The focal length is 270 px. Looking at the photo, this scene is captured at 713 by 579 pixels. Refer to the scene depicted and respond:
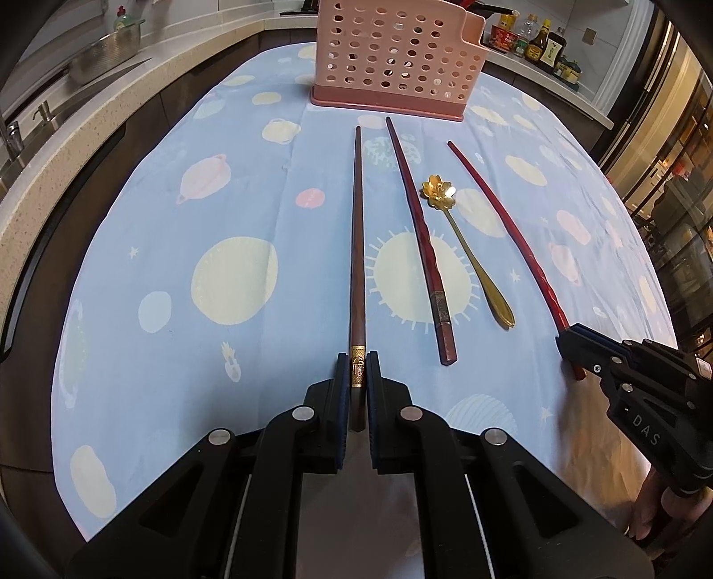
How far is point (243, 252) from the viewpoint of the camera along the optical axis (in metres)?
0.147

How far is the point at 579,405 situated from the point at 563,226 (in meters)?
0.169

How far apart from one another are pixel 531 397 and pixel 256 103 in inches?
13.96

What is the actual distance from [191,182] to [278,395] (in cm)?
16.7

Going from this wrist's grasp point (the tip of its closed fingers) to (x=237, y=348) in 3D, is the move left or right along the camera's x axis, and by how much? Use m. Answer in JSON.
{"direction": "left", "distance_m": 0.058}

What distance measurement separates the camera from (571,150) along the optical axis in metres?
0.332

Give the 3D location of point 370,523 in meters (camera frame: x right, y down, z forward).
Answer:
(0.006, 0.106, 0.090)

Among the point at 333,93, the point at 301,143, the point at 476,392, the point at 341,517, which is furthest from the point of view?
the point at 333,93

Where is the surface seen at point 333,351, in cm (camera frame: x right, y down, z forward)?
(-1.1, 3.0, 12.9)

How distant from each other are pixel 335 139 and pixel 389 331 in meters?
0.169

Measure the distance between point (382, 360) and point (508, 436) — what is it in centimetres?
7.5

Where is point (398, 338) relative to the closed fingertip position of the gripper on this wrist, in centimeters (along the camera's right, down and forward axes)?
(2.1, -1.0, 0.6)

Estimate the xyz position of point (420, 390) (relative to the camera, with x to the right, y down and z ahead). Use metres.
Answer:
(0.030, 0.049, 0.125)

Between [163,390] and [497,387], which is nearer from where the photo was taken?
[163,390]

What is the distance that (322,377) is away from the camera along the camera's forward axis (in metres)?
0.122

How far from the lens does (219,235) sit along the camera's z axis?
5.91 inches

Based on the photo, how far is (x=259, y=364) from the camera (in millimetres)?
120

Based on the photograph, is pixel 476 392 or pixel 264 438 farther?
pixel 476 392

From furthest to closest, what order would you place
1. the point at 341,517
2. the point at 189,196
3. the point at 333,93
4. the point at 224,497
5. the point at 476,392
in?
the point at 333,93, the point at 189,196, the point at 476,392, the point at 341,517, the point at 224,497

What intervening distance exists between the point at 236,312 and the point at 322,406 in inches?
2.89

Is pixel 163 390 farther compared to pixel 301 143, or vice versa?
pixel 301 143

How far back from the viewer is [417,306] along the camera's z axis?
0.146 m

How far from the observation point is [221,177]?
0.174 metres

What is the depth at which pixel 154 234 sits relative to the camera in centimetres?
14.5

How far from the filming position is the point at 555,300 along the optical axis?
16.0 centimetres

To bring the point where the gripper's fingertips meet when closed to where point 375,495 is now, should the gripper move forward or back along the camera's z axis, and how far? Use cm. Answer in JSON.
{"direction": "back", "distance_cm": 3.3}

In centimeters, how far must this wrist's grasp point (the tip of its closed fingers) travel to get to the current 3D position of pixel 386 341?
1.8
